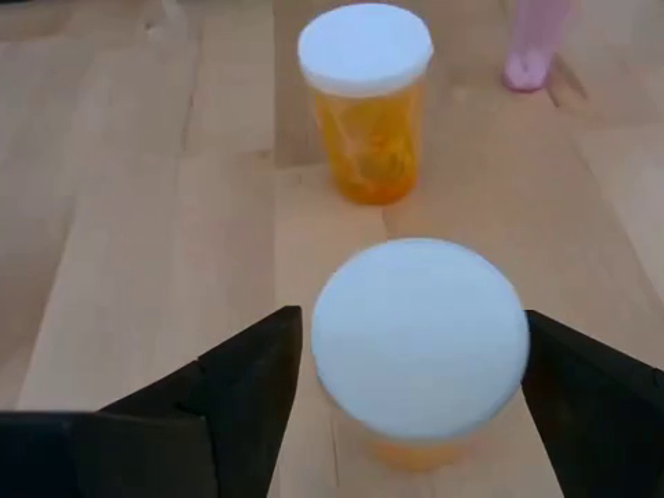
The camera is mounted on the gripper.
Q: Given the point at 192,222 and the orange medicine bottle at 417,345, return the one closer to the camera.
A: orange medicine bottle at 417,345
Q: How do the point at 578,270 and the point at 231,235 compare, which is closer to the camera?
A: point at 578,270
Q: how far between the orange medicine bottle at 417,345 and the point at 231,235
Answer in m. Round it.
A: 0.13
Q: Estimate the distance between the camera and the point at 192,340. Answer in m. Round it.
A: 0.17
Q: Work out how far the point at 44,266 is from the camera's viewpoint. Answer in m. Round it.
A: 0.20
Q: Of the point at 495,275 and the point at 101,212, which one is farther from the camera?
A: point at 101,212
